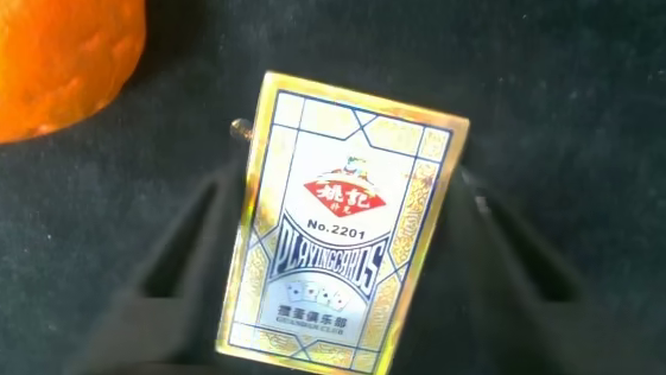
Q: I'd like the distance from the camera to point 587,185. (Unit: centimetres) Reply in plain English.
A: The camera is separated from point 587,185 by 13.4 centimetres.
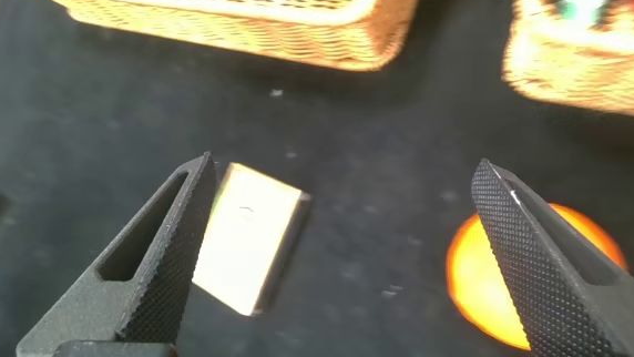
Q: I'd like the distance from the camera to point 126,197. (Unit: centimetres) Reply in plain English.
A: The camera is separated from point 126,197 by 34.1 centimetres.
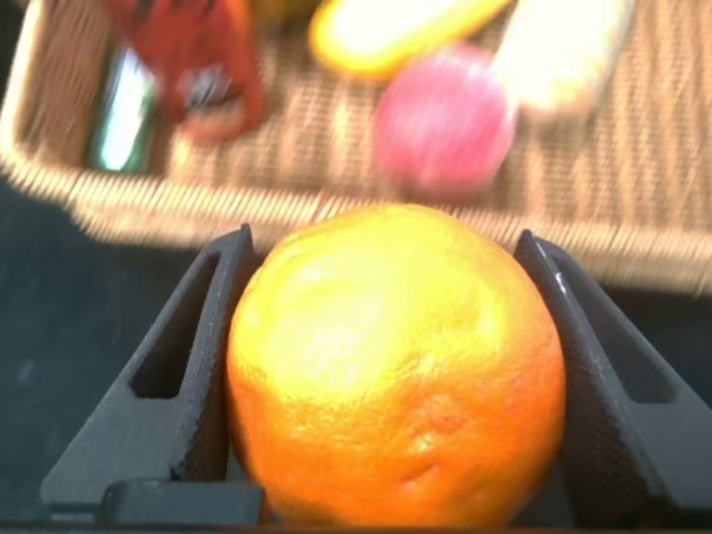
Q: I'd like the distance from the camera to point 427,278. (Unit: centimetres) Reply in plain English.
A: The camera is separated from point 427,278 by 8.1 centimetres.
